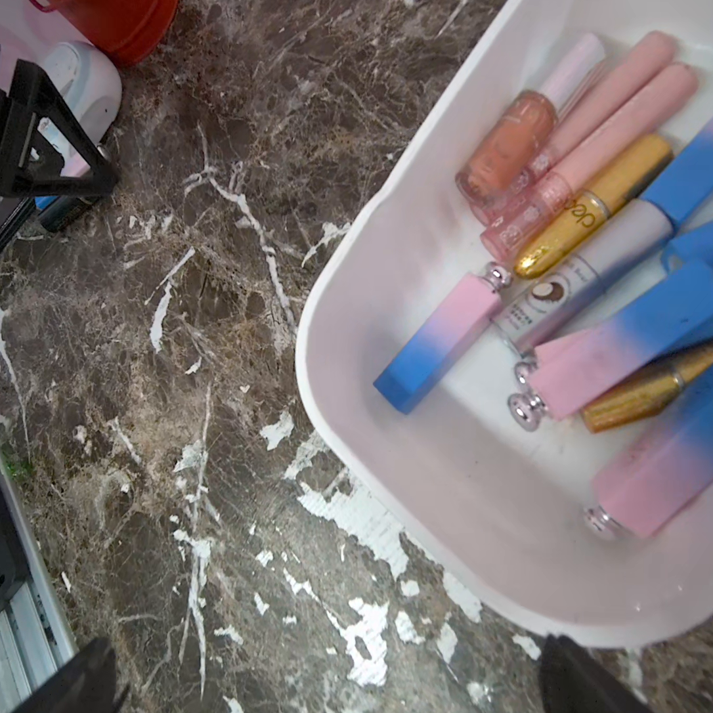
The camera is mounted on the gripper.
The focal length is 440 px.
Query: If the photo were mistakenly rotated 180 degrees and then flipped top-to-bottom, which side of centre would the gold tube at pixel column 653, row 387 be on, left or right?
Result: Left.
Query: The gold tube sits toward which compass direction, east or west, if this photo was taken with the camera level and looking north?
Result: East.
